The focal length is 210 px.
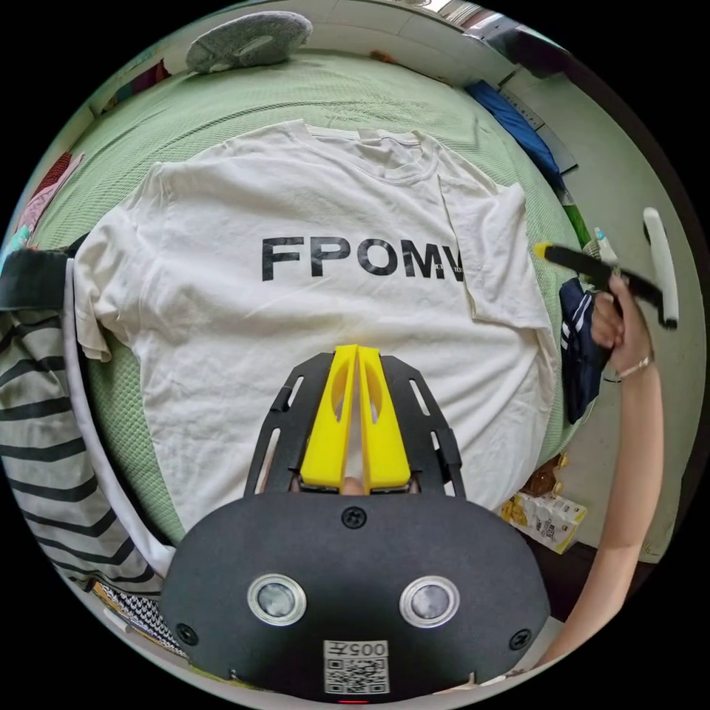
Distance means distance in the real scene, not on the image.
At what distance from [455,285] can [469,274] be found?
31 mm

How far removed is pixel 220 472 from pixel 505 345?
1.200ft

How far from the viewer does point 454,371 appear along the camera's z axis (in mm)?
221

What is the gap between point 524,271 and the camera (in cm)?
25.5

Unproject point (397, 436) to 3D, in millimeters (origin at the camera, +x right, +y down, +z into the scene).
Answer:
(15, 28, 76)

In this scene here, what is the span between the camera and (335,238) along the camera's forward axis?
184 millimetres

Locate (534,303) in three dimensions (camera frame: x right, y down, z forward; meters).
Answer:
(0.283, -0.095, 0.257)

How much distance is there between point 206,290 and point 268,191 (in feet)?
0.378

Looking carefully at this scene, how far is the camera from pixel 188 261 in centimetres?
14.0

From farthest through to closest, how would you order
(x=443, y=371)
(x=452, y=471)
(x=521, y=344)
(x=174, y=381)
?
(x=521, y=344)
(x=443, y=371)
(x=174, y=381)
(x=452, y=471)

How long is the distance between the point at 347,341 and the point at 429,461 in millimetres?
139

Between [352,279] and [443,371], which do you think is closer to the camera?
[352,279]

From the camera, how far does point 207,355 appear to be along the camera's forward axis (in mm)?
153

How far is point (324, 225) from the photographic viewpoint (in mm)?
180

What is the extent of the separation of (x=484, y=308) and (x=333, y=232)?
0.200 m

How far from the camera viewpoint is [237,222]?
152 millimetres

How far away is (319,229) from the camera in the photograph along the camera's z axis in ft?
0.587

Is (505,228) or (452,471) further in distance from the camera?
(505,228)

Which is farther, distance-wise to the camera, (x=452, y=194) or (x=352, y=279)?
(x=452, y=194)

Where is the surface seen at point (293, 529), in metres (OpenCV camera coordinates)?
(-0.017, 0.045, 0.043)

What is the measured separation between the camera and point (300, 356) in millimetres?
179

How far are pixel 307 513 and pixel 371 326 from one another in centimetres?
16.9

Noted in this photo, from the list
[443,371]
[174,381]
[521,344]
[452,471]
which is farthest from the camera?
[521,344]
